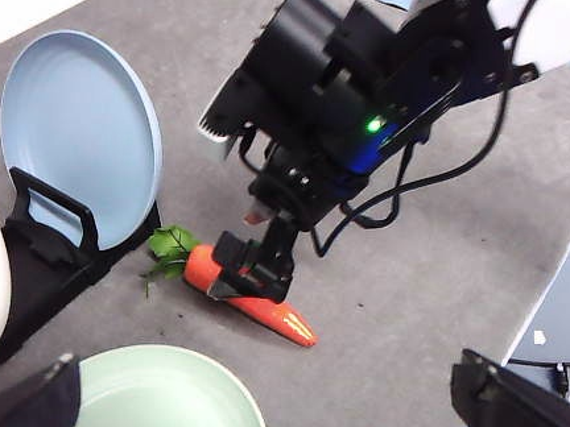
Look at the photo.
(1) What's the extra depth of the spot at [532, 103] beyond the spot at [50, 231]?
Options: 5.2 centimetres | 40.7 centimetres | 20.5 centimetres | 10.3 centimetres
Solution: 20.5 centimetres
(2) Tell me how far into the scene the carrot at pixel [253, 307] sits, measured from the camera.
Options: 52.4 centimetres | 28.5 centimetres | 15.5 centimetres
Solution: 52.4 centimetres
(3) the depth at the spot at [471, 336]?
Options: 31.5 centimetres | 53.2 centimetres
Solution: 53.2 centimetres
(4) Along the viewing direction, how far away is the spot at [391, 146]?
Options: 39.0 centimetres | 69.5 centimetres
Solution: 39.0 centimetres
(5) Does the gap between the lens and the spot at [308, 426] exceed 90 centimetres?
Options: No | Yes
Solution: No
